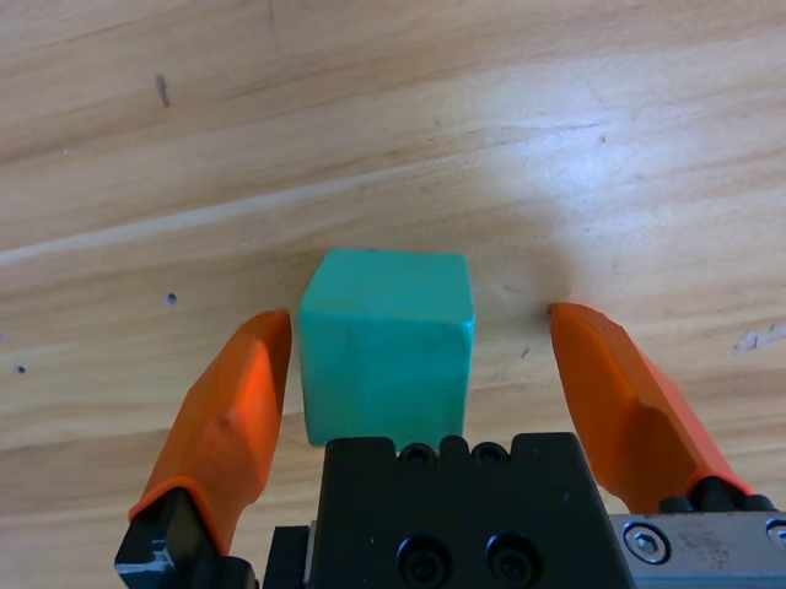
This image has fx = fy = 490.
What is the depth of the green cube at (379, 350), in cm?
11.1
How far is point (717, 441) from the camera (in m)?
0.165
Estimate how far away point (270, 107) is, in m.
0.126
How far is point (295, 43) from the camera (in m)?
0.119
